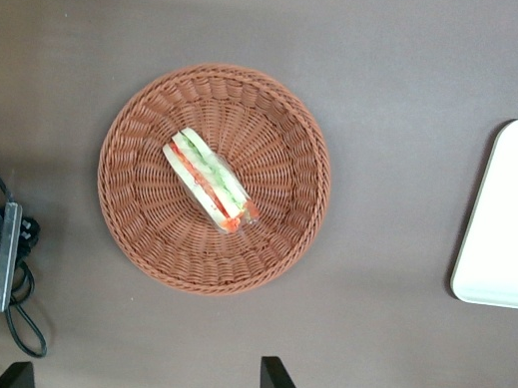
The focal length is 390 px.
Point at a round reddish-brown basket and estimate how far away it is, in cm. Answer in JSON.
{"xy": [134, 235], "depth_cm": 52.8}
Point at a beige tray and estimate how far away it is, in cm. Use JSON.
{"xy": [492, 244], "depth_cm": 55.3}
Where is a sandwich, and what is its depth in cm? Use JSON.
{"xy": [208, 180], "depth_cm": 44.5}
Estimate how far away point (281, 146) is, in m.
0.52
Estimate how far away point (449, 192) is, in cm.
53.9
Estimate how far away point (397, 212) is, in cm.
54.8
